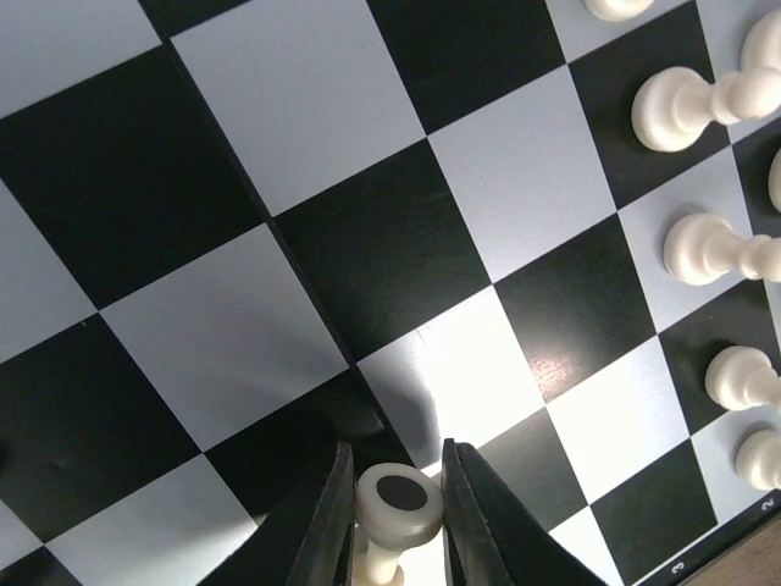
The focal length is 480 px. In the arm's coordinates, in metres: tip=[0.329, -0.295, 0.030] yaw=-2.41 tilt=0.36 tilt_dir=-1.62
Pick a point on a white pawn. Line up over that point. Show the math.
White pawn: at (703, 249)
Spot straight below the gripper: (398, 471)
Error right in the image: about 0.065 m
Error up in the image: about 0.042 m
Image right, in the arm's axes = (cos(yaw), sin(yaw)) = (cos(-2.41), sin(-2.41)) = (-0.744, -0.668)
Image up, in the arm's axes = (-sin(yaw), cos(yaw)) = (0.668, -0.744)
Move = error right * image right + error up * image up = 0.065 * (-0.744, -0.668) + 0.042 * (0.668, -0.744) = (-0.020, -0.075) m
Target = tip + move = (0.329, -0.295) + (-0.020, -0.075) = (0.309, -0.370) m
Length of the move = sqrt((-0.020)^2 + (-0.075)^2) = 0.078 m
Lined up to begin with (within 0.02 m)? 0.078 >= 0.02, so no
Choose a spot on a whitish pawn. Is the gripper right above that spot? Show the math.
Whitish pawn: at (758, 463)
Spot straight below the gripper: (398, 471)
Error right in the image: about 0.096 m
Error up in the image: about -0.013 m
Image right, in the arm's axes = (cos(yaw), sin(yaw)) = (cos(-2.41), sin(-2.41)) = (-0.744, -0.668)
Image up, in the arm's axes = (-sin(yaw), cos(yaw)) = (0.668, -0.744)
Move = error right * image right + error up * image up = 0.096 * (-0.744, -0.668) + (-0.013) * (0.668, -0.744) = (-0.080, -0.054) m
Target = tip + move = (0.329, -0.295) + (-0.080, -0.054) = (0.249, -0.349) m
Length of the move = sqrt((-0.080)^2 + (-0.054)^2) = 0.097 m
Lined up (within 0.02 m)? 0.097 >= 0.02, so no
